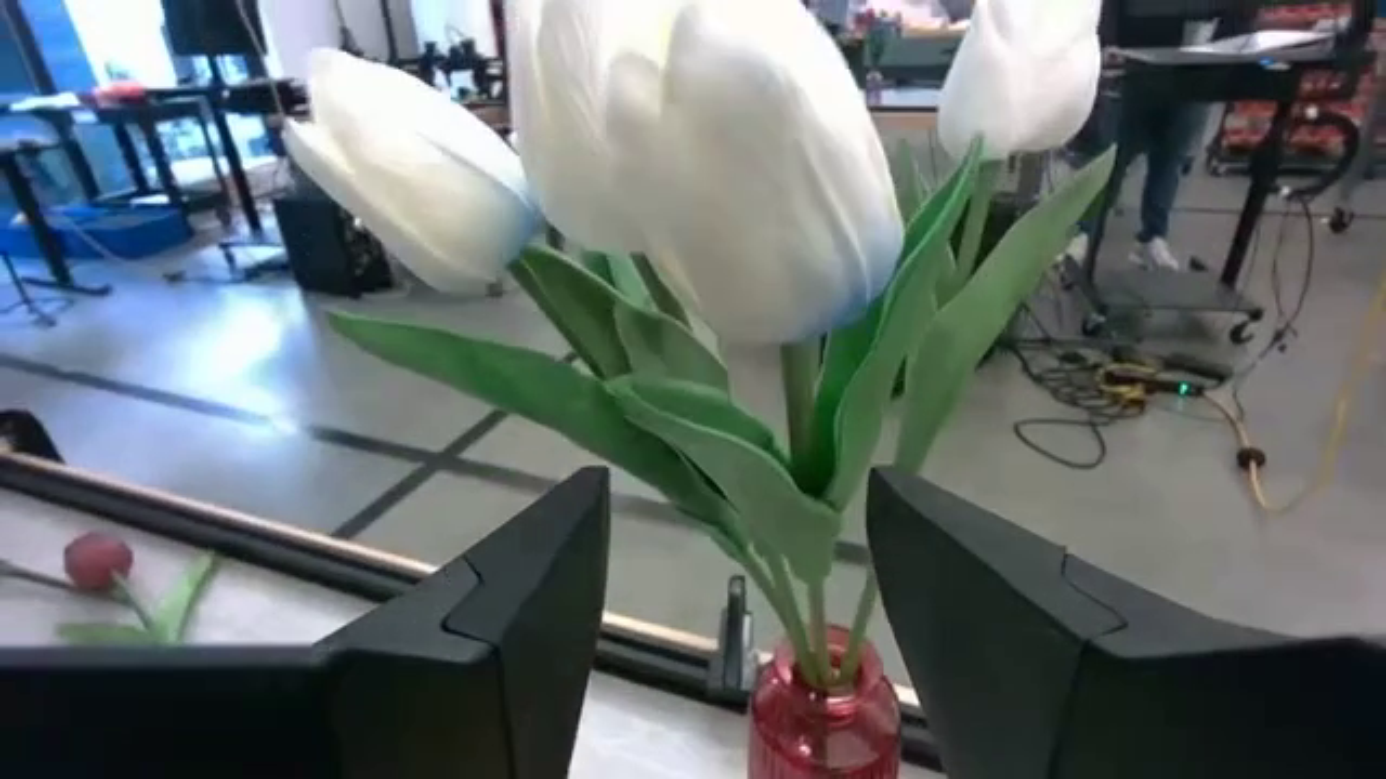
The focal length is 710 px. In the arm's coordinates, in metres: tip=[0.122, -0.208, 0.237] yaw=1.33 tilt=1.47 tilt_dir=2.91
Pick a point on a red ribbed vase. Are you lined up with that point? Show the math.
Red ribbed vase: at (826, 734)
Going straight down, the gripper lands at: (756, 502)
Offset right in the picture ≈ 0.027 m
Offset up in the picture ≈ 0.053 m (measured parallel to the ground, though from here the point appears below the landing spot)
Picture right, in the arm's axes = (cos(yaw), sin(yaw)) = (cos(1.33), sin(1.33)) = (0.238, 0.971)
Picture up, in the arm's axes = (-sin(yaw), cos(yaw)) = (-0.971, 0.238)
Move = offset right × picture right + offset up × picture up = 0.027 × (0.238, 0.971) + 0.053 × (-0.971, 0.238) = (-0.045, 0.039) m
New position = tip + move = (0.122, -0.208) + (-0.045, 0.039) = (0.077, -0.169) m
Distance to move = √((-0.045)² + 0.039²) = 0.060 m
Lined up (within 0.02 m)? 0.060 ≥ 0.02, so no
